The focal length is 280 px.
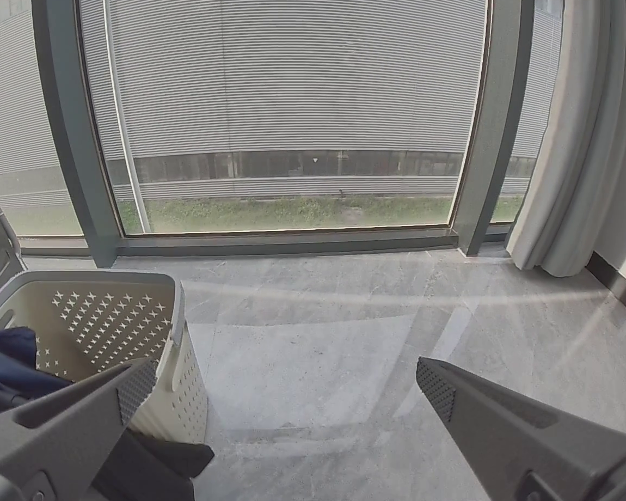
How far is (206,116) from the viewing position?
2.767ft

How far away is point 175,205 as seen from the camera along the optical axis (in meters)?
1.012

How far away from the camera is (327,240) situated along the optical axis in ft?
3.677

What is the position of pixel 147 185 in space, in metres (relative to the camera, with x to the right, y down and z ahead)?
(-0.627, -0.237, 0.947)

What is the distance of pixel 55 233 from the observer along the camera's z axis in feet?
3.199

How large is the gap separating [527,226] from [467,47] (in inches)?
27.89

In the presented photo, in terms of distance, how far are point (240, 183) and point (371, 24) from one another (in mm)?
717

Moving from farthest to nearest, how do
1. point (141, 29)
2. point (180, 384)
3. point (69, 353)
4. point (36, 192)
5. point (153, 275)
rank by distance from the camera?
1. point (36, 192)
2. point (141, 29)
3. point (69, 353)
4. point (153, 275)
5. point (180, 384)

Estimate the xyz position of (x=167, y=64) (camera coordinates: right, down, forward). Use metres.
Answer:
(-0.460, -0.595, 0.719)

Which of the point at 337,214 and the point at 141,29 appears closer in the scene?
the point at 141,29

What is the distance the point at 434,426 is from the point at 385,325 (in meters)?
0.320

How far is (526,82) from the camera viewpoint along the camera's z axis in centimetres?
80.2

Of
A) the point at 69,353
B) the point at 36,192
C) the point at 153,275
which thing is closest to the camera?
the point at 153,275

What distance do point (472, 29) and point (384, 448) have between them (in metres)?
1.300

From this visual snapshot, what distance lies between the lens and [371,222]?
1.193 metres

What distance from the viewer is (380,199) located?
1131 mm

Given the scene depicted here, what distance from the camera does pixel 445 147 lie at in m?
1.041

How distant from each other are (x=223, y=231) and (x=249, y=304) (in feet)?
1.227

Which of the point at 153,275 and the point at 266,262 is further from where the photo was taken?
the point at 266,262

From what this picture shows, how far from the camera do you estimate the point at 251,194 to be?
1036mm

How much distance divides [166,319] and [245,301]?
40.5 cm

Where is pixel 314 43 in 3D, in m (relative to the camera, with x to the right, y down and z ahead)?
(0.019, -0.651, 0.762)
